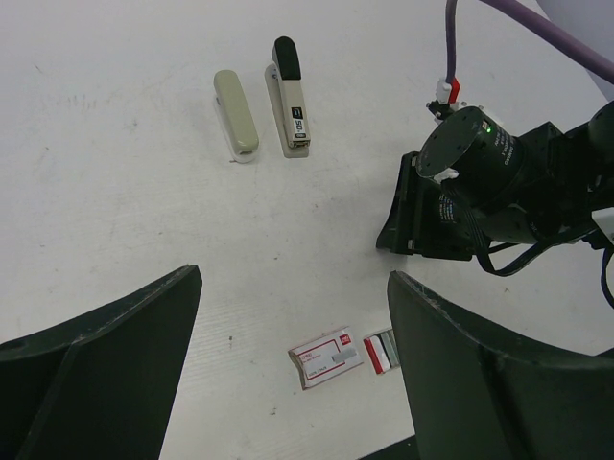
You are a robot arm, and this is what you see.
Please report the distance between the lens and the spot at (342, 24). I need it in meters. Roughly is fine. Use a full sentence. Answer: The depth at the spot at (342, 24) is 0.60 meters.
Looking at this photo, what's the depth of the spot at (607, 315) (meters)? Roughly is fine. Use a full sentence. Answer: Seen from the camera, the spot at (607, 315) lies at a depth of 0.49 meters.
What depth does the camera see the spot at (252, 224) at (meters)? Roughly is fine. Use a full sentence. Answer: Measured from the camera, the spot at (252, 224) is 0.43 meters away.
